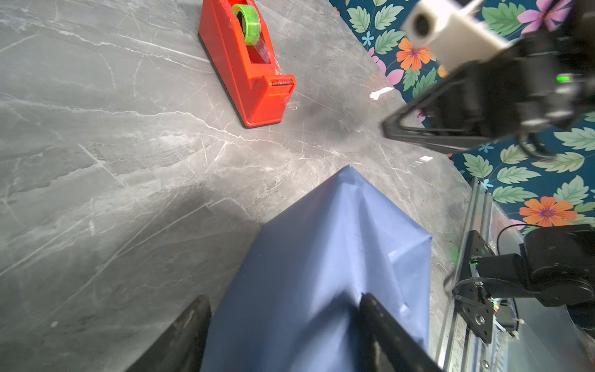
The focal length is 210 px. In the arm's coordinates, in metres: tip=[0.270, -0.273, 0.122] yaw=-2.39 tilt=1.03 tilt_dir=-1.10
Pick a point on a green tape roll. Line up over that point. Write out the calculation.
Green tape roll: at (246, 13)
Spot straight below the gripper: (284, 307)
Offset right in the image: about -0.033 m
Offset up in the image: about 0.277 m
Image right, in the arm's axes = (cos(yaw), sin(yaw)) = (cos(-2.39), sin(-2.39)) = (-0.731, -0.683)
Image up, in the arm's axes = (-sin(yaw), cos(yaw)) = (0.683, -0.731)
Move = offset right * image right + offset up * image up = -0.033 * (-0.731, -0.683) + 0.277 * (0.683, -0.731) = (0.213, -0.180) m
Target = tip + move = (0.270, -0.273) + (0.213, -0.180) = (0.483, -0.453) m
Length of the move = sqrt(0.213^2 + (-0.180)^2) = 0.279 m
Lined up to begin with (within 0.02 m)? 0.279 >= 0.02, so no
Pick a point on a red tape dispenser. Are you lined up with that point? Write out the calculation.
Red tape dispenser: at (232, 28)
Spot straight below the gripper: (284, 307)
Offset right in the image: about -0.045 m
Offset up in the image: about 0.258 m
Image right, in the arm's axes = (cos(yaw), sin(yaw)) = (cos(-2.39), sin(-2.39)) = (-0.731, -0.683)
Image up, in the arm's axes = (-sin(yaw), cos(yaw)) = (0.683, -0.731)
Move = offset right * image right + offset up * image up = -0.045 * (-0.731, -0.683) + 0.258 * (0.683, -0.731) = (0.209, -0.158) m
Target = tip + move = (0.270, -0.273) + (0.209, -0.158) = (0.479, -0.431) m
Length of the move = sqrt(0.209^2 + (-0.158)^2) = 0.262 m
Lined up (within 0.02 m)? 0.262 >= 0.02, so no
